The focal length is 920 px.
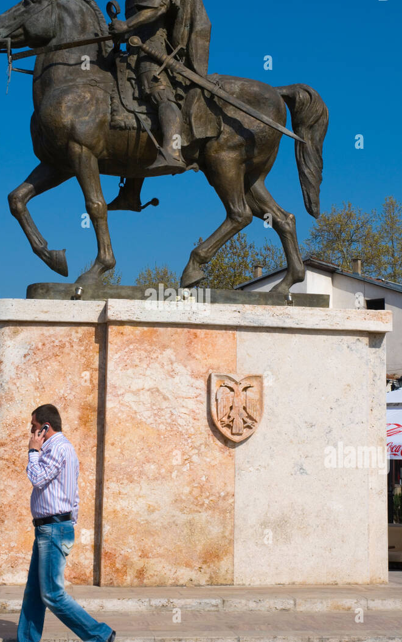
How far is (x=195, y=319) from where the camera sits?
891cm

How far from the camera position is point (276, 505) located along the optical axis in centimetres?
890

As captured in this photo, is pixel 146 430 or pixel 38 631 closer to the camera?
pixel 38 631

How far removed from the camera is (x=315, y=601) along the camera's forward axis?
8.09m

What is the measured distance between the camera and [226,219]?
391 inches

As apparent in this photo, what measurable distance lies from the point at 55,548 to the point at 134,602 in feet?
6.48

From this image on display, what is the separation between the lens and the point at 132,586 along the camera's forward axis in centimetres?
848

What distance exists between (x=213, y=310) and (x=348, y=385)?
1563mm

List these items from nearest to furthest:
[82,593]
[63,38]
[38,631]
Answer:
[38,631] → [82,593] → [63,38]

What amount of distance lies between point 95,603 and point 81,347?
7.94ft

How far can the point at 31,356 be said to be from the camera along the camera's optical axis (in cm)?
878

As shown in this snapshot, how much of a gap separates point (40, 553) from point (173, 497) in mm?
2673

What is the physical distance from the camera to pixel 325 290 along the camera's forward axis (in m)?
37.5

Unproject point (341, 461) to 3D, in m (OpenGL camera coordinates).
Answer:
(1.39, -1.39, -9.11)

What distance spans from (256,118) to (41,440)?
488cm

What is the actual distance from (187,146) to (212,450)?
3.21 metres

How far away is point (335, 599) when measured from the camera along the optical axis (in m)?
8.15

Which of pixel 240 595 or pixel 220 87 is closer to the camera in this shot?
pixel 240 595

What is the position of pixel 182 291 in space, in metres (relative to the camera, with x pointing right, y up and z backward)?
(-0.19, 0.29, -9.25)

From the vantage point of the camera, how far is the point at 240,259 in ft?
140

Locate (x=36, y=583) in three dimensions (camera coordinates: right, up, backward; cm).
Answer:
(-111, -178, -621)

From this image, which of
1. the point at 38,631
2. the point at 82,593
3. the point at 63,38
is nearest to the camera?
the point at 38,631
